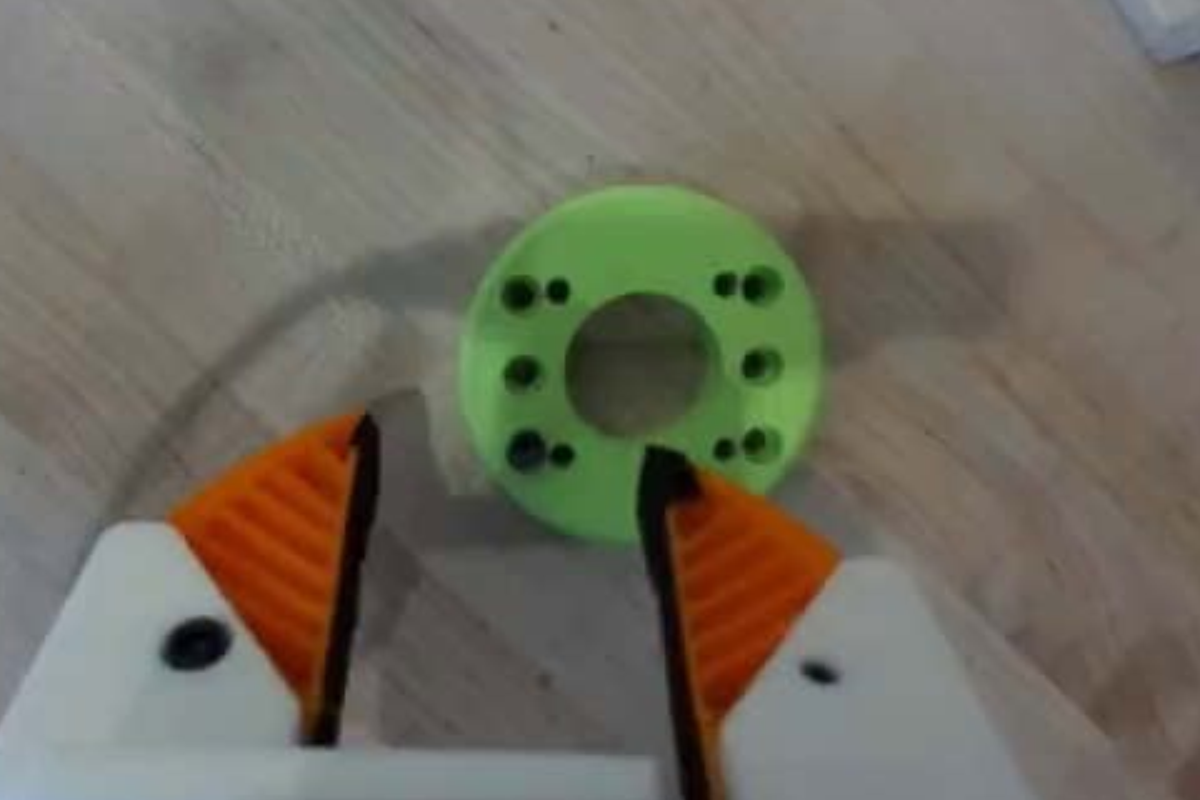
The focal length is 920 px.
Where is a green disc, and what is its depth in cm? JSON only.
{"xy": [638, 238], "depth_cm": 21.5}
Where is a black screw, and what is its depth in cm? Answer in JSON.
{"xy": [198, 641], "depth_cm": 14.8}
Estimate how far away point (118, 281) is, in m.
0.236
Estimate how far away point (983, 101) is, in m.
0.230
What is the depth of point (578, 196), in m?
0.233
